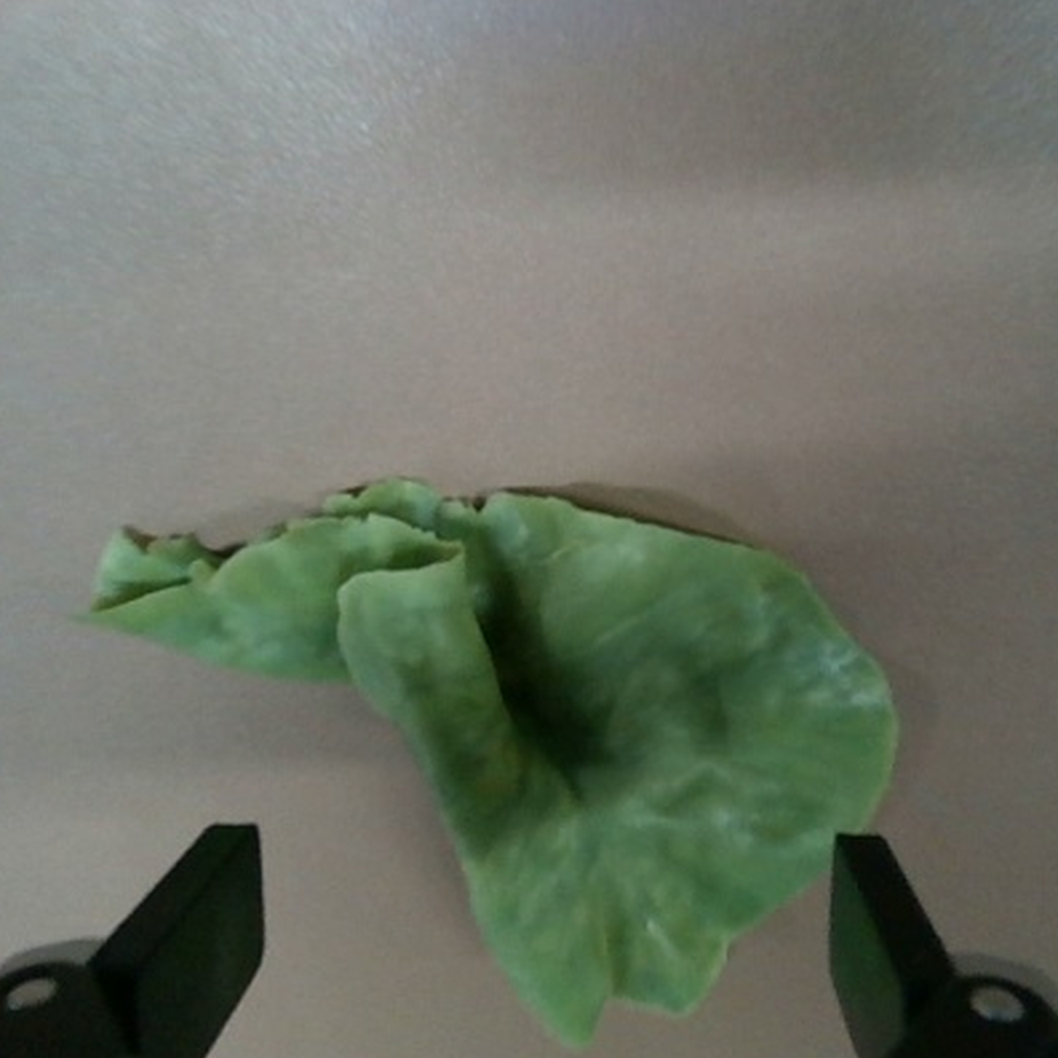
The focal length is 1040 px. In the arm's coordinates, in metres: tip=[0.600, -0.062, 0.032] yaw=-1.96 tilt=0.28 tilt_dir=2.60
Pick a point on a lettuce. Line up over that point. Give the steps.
Lettuce: pixel (581, 730)
Going straight down, the gripper lands at: (557, 811)
Gap right in the image ≈ 0.004 m
Gap up in the image ≈ 0.011 m
Image right, in the arm's axes = (cos(yaw), sin(yaw)) = (cos(-1.96), sin(-1.96)) = (-0.379, -0.925)
Image up, in the arm's axes = (-sin(yaw), cos(yaw)) = (0.925, -0.379)
Move = gap right * image right + gap up * image up = 0.004 * (-0.379, -0.925) + 0.011 * (0.925, -0.379) = (0.009, -0.008) m
New position = tip + move = (0.600, -0.062) + (0.009, -0.008) = (0.609, -0.070) m
Distance to move = sqrt(0.009^2 + (-0.008)^2) = 0.012 m
Lined up before moving (within 0.02 m)? 0.012 < 0.02, so yes
